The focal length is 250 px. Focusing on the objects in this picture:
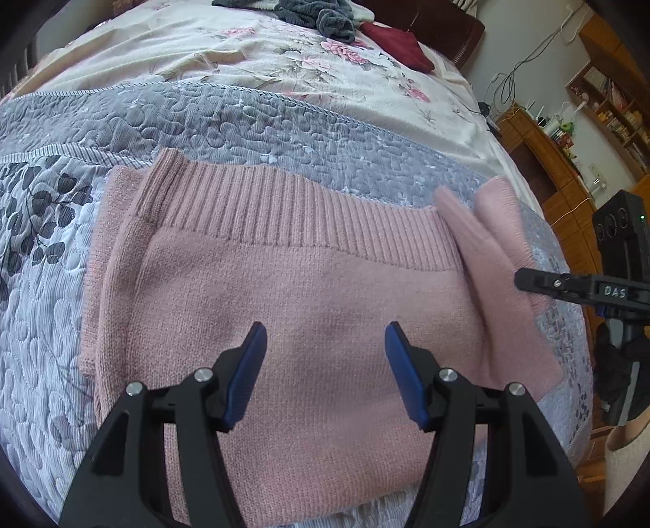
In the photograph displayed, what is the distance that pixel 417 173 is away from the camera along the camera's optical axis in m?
0.347

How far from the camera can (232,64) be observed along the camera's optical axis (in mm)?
304

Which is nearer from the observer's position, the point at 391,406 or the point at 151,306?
the point at 151,306

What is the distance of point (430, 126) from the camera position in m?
0.473

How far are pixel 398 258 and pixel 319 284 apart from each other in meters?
0.081

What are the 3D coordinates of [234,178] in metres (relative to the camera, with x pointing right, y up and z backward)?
(-0.074, 0.071, -0.184)

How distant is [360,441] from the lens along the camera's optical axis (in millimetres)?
144

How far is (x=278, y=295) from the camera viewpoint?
0.515 ft

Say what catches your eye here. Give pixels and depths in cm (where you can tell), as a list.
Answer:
- cabinet (560,162)
- floral cream sheet (284,68): 35.5 cm
- dark red garment (398,42)
- grey quilted bedspread (243,121): 24.6 cm
- pink knit sweater (284,293): 15.8 cm

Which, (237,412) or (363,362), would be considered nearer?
(237,412)

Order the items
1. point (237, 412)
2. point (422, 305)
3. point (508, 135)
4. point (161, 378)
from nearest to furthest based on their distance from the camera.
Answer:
point (237, 412)
point (161, 378)
point (422, 305)
point (508, 135)

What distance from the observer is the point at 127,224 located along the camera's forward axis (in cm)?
12.2

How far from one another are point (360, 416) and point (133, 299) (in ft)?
0.559

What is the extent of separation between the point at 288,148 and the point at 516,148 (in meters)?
2.125

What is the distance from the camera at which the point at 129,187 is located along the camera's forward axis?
142 mm

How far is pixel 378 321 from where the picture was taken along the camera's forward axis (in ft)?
0.580

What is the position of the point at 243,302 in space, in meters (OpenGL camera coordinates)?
(-0.052, -0.022, -0.150)

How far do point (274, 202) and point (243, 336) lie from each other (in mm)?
99
